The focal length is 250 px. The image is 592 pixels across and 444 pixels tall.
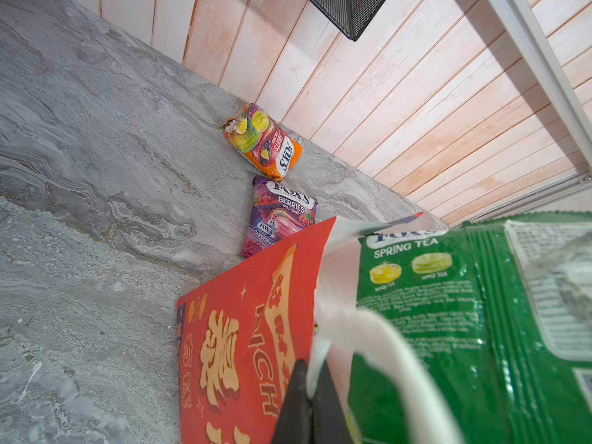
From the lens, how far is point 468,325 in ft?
0.224

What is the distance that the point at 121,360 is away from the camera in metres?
0.273

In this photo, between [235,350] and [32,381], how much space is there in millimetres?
223

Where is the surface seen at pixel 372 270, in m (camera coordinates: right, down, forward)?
(0.031, 0.018, 0.099)

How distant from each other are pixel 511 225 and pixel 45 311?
0.374 m

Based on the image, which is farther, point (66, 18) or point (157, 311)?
point (66, 18)

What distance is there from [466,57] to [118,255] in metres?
0.610

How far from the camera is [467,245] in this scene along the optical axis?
79 mm

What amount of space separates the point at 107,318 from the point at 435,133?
25.91 inches

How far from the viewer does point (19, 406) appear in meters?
0.228

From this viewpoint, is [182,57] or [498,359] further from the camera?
[182,57]

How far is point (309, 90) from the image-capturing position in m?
0.497

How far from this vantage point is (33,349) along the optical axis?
24.5 centimetres

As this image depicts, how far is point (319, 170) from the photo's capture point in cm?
56.8

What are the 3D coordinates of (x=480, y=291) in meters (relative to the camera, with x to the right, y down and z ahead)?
(0.055, 0.019, 0.070)

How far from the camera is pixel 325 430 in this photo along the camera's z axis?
0.060m

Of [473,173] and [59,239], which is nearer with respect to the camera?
[59,239]
